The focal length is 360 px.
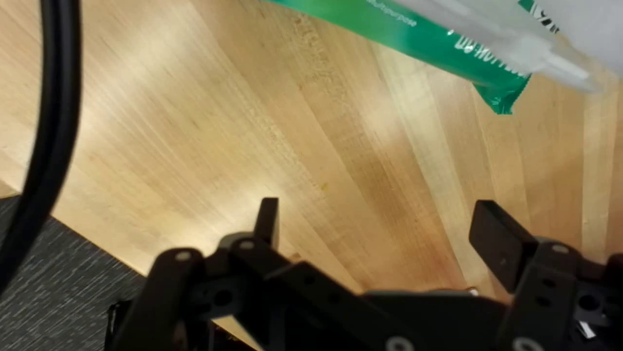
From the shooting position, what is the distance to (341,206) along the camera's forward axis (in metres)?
0.311

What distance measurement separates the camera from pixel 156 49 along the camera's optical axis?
0.682 ft

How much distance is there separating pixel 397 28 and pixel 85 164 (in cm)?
22.1

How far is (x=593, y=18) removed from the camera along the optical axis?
11.2 cm

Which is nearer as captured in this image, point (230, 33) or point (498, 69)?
point (498, 69)

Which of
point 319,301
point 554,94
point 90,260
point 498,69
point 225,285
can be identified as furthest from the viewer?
point 90,260

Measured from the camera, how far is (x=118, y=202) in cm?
27.1

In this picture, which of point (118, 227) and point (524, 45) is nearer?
point (524, 45)

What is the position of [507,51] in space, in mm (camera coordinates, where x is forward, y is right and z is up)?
(97, 53, 34)

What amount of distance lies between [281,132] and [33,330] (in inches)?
92.98

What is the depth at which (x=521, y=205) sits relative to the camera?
34.5 centimetres

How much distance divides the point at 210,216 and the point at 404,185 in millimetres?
165

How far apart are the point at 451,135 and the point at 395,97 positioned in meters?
0.062

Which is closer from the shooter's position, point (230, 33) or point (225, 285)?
point (225, 285)

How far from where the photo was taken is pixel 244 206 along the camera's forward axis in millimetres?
294

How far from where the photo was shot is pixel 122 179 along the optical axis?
0.852 feet

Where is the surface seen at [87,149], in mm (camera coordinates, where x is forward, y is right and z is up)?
(240, -151, 18)

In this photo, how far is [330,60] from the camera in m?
0.227

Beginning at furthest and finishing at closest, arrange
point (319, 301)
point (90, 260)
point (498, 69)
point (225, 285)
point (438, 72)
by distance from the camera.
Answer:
point (90, 260) → point (438, 72) → point (498, 69) → point (225, 285) → point (319, 301)

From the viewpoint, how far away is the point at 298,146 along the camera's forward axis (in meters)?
0.264

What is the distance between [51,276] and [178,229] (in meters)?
1.826

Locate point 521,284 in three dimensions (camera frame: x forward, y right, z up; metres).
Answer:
(0.091, 0.053, -0.028)

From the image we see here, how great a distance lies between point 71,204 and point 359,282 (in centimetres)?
27.8
